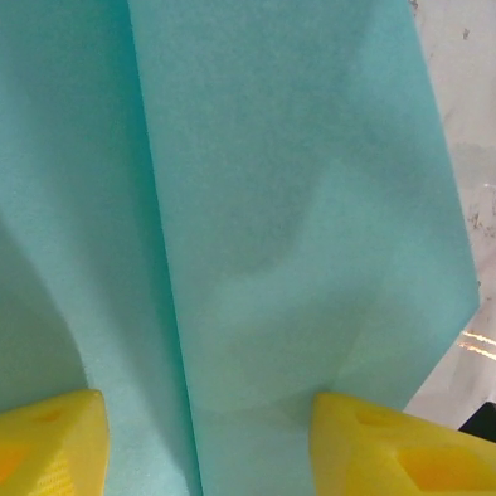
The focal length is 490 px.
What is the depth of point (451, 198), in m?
0.086
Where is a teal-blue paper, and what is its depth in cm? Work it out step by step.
Pixel: (321, 266)
Endpoints: (168, 252), (460, 207)
Size in the image = √((460 - 168)² + (252 - 207)²) = 295 px
True size ≈ 5.3 cm
Distance = focal length × true size / size in the image = 490 × 5.3 / 295 = 8.8 cm
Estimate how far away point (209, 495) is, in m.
0.121
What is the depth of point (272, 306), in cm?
9.1
